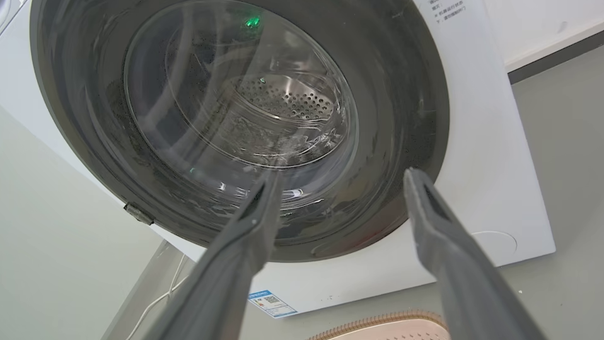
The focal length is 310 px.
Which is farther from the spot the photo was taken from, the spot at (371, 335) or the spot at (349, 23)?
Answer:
spot at (371, 335)
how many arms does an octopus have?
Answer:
An octopus has eight arms.
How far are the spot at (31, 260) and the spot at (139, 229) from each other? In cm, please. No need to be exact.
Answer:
38
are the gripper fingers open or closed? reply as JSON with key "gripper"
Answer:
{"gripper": "open"}
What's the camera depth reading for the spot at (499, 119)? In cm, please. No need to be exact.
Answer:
35
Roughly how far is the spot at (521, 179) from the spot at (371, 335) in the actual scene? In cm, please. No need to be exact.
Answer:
33
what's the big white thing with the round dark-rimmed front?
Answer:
It's a front-loading washing machine.
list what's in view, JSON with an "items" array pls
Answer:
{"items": ["washing machine", "gripper fingers", "blue and white sticker", "white cable", "pinkish object with a tan braided-looking rim", "floor", "wall"]}
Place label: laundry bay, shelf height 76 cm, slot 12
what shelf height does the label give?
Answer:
The label gives a shelf height of 76 cm.
